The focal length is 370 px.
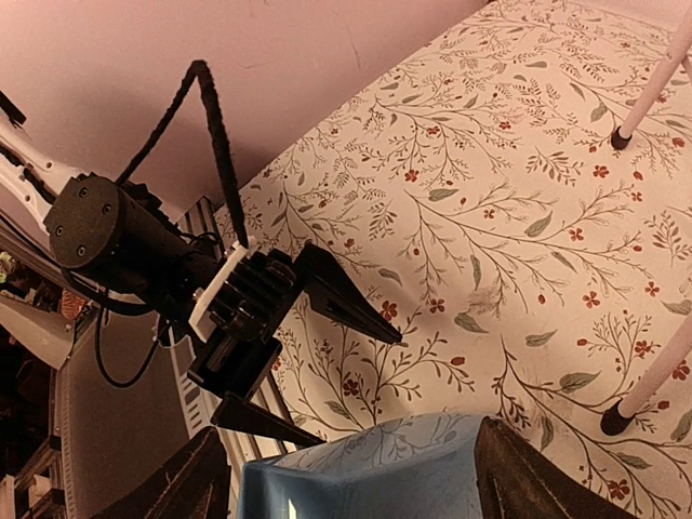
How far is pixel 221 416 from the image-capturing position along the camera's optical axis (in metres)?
0.187

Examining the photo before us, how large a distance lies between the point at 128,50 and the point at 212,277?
445 millimetres

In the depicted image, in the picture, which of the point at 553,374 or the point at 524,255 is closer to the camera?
the point at 553,374

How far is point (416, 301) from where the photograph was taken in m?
0.325

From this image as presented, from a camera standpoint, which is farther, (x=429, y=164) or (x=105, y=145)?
(x=105, y=145)

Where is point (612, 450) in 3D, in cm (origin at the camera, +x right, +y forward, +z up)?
(18.3, 18.4, -13.3)

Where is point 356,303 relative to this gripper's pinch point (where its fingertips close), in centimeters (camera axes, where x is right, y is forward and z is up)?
(0.4, 14.4, 2.3)

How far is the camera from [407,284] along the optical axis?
339 millimetres

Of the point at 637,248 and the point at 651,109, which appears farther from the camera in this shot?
the point at 651,109

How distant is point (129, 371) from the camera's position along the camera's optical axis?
0.476 metres

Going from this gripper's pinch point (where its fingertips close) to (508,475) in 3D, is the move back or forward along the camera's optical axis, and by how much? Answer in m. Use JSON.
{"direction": "back", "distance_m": 0.020}

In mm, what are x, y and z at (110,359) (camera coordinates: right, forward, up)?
(-402, 520, -174)

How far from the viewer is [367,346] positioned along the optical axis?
0.325 metres

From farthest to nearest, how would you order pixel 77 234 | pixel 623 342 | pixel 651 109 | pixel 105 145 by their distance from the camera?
pixel 105 145, pixel 651 109, pixel 623 342, pixel 77 234

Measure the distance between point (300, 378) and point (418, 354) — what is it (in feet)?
0.389

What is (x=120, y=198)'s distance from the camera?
6.91 inches

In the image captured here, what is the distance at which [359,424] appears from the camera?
0.947 feet

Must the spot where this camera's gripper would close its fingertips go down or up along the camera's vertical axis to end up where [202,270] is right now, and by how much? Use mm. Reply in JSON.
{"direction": "up", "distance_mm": 43}

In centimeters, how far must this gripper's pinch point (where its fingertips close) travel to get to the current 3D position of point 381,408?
20.9

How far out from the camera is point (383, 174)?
431mm

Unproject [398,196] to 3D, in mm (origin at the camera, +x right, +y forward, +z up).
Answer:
(56, 402, 67)

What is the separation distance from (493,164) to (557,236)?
112 millimetres

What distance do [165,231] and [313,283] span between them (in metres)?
0.105

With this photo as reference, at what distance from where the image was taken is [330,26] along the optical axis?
0.542 meters

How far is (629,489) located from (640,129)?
0.340m

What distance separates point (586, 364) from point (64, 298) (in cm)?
89.9

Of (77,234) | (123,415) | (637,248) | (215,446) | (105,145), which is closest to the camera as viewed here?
(215,446)
